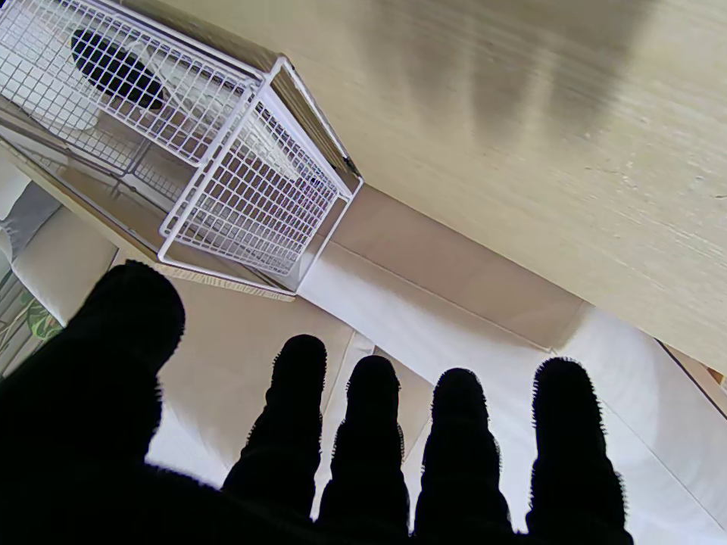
Would you say the surface at <620, 153> sits under 40 cm away from the camera? Reply YES or NO.
YES
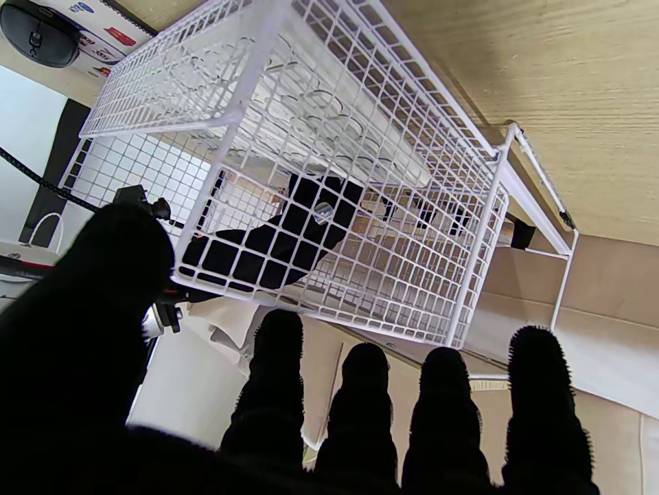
Would you say the surface at <3, 288> sits under 50 cm away from the camera? Reply YES or NO.
YES
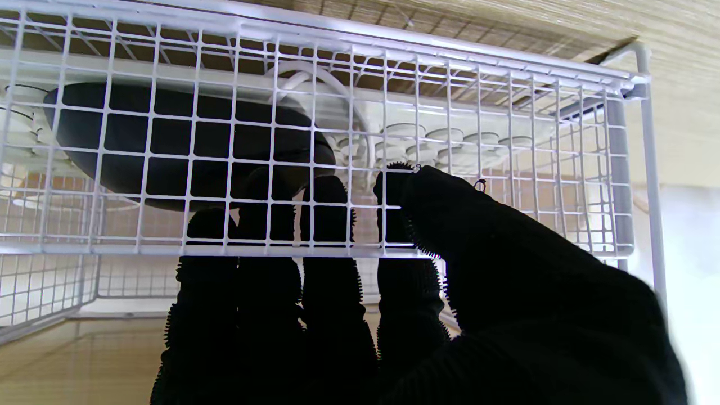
Would you say the surface at <570, 52> sits under 10 cm away from the camera? Reply YES or NO.
NO
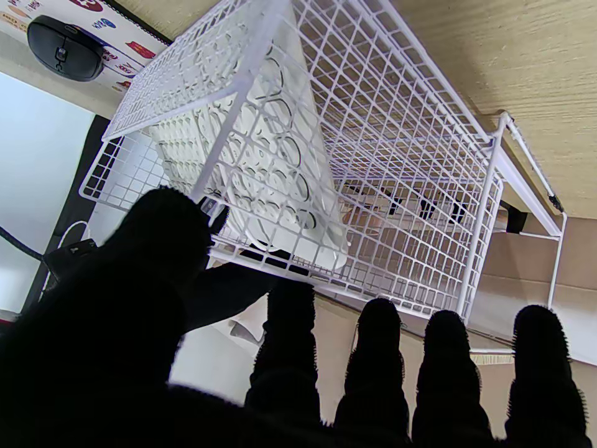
Would you say the black computer mouse near <64, 48> sits under 20 cm away from the camera? Reply YES or NO.
NO
